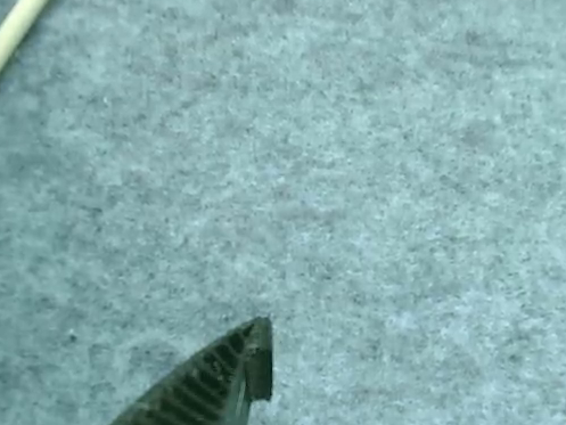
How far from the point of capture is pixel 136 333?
145mm

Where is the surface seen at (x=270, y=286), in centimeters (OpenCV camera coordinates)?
(-0.4, 2.2, 14.9)

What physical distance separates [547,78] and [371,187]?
0.234 ft

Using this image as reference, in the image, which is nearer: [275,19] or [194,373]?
[194,373]

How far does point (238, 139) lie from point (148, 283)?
5.0 centimetres

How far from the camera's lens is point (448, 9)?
0.17 meters

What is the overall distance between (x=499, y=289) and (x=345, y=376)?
54 mm

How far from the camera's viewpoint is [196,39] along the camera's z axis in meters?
0.17

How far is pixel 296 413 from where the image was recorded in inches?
5.58

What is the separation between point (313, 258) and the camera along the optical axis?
0.497 ft

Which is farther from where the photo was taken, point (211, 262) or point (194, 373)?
point (211, 262)

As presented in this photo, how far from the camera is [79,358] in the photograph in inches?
5.61

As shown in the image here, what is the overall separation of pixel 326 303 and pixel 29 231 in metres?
0.09

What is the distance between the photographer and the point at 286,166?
0.16m

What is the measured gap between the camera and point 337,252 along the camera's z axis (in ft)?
0.50

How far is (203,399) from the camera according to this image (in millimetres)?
100

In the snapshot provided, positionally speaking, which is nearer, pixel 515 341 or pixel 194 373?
pixel 194 373

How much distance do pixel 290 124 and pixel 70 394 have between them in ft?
0.33

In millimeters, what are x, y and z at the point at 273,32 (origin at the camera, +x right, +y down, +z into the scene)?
(-3, -57, 167)

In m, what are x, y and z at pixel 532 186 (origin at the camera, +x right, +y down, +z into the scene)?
(0.079, -0.008, 0.160)

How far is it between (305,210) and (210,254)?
1.23 inches
